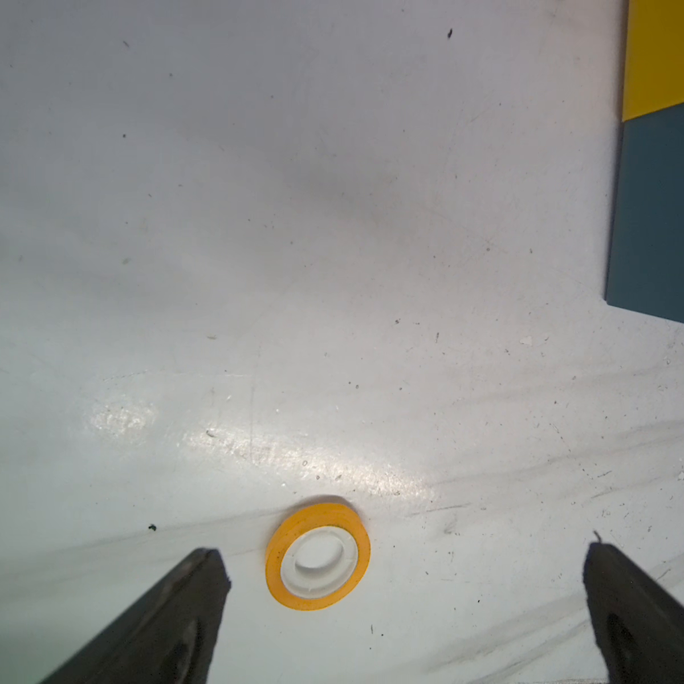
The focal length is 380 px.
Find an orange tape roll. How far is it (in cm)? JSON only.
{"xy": [318, 547], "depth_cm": 20.7}
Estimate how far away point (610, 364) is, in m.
0.26
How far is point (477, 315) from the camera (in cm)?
21.0
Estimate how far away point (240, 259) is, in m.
0.16
